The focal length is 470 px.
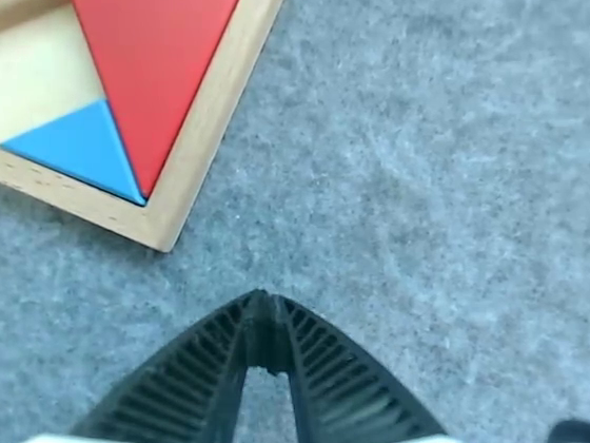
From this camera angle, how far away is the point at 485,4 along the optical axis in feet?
0.471

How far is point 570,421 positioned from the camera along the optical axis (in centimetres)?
12.7

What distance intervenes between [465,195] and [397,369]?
5.3 cm

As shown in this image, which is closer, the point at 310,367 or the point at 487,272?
the point at 310,367

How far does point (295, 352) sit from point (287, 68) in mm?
87

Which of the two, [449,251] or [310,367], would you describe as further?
[449,251]

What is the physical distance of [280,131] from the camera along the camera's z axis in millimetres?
143

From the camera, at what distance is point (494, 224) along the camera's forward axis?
0.443 feet

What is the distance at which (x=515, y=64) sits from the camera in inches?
5.54

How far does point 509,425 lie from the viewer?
12.8cm

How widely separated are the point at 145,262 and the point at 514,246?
0.106m

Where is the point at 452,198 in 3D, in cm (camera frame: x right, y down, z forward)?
(4.5, -0.7, 13.7)

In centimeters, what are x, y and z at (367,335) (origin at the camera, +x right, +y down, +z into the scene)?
(2.0, 3.2, 13.3)

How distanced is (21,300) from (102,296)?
0.96 inches

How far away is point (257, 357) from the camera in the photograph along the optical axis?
4.47 inches

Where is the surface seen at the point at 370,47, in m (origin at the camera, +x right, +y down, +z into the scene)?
(0.023, -0.053, 0.144)

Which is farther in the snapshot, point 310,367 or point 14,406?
point 14,406

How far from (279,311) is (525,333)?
69 mm

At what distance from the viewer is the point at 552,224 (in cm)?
13.4

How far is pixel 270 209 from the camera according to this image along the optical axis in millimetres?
140

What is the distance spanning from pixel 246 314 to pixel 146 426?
0.037 m
